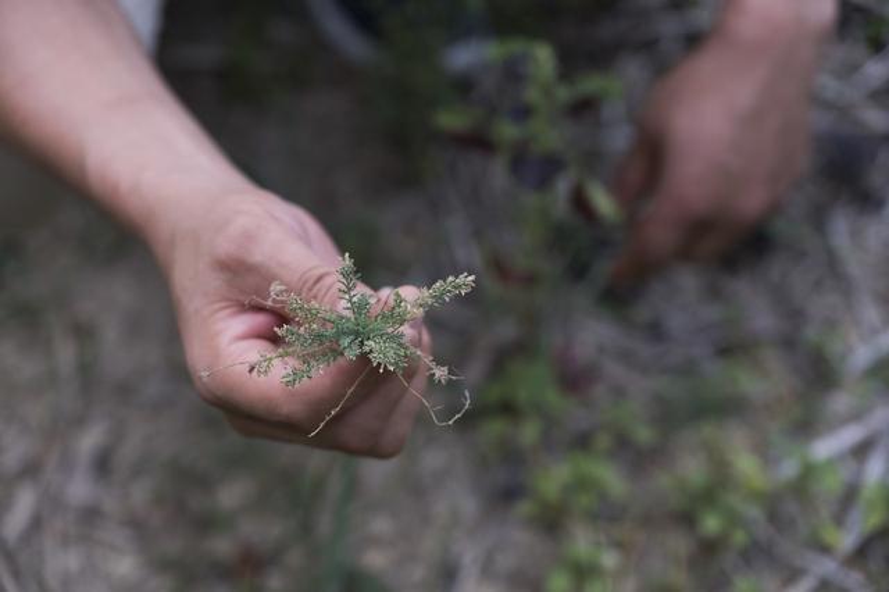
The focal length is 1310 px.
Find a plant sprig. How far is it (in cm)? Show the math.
Pixel: (356, 334)
Edge pixels: (250, 364), (472, 286)
Size in pixels = √((472 - 250)² + (364 - 286)²) = 235 px
Actual size ≈ 8.5 cm
Depth = focal length · actual size / size in pixels = 1310 · 8.5 / 235 = 47.4 cm
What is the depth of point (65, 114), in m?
0.625
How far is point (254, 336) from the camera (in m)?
0.539
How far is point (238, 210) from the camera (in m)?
0.543
